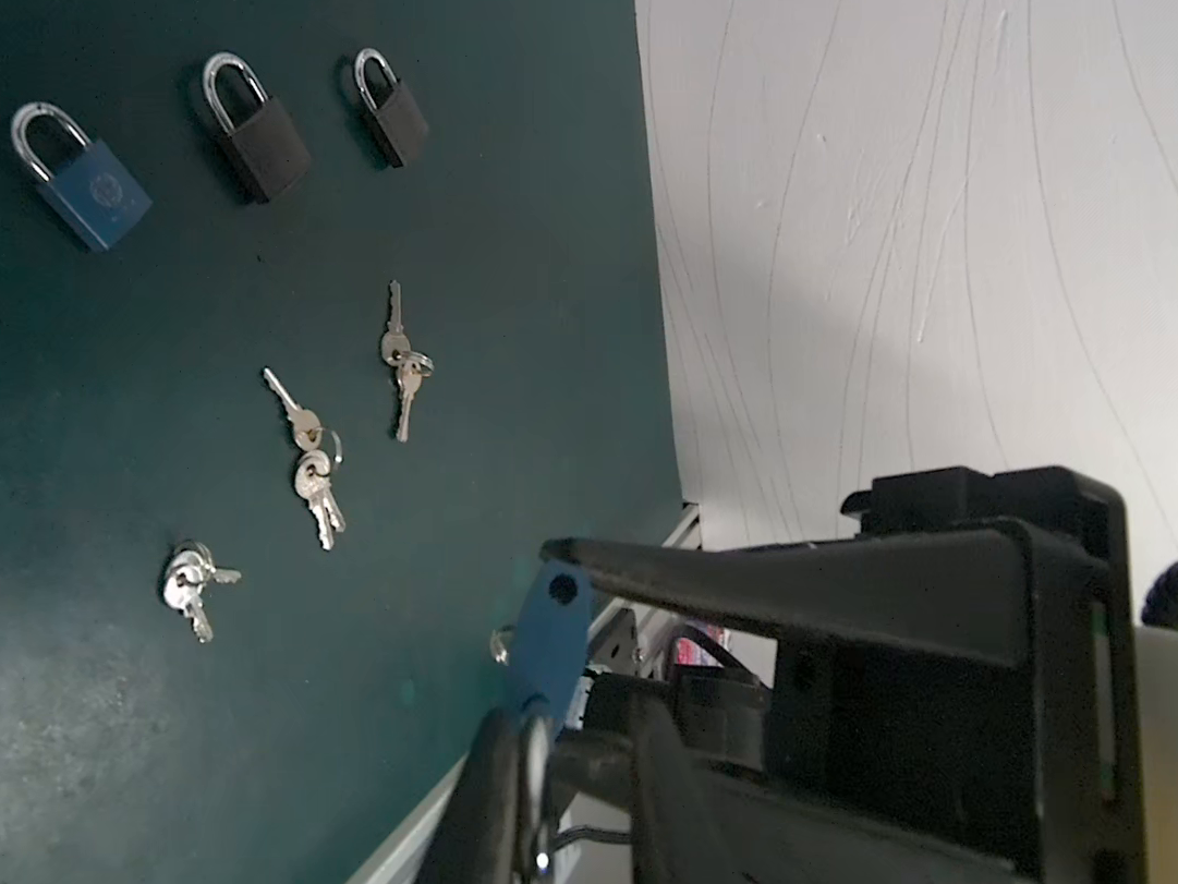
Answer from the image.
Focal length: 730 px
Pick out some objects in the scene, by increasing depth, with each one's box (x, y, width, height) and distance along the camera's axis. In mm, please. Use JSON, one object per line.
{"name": "silver key", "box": [162, 542, 79, 102], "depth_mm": 259}
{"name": "black padlock", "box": [202, 51, 109, 150], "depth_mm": 288}
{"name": "silver key", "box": [294, 450, 51, 100], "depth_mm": 310}
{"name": "black padlock", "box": [354, 48, 74, 120], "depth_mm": 358}

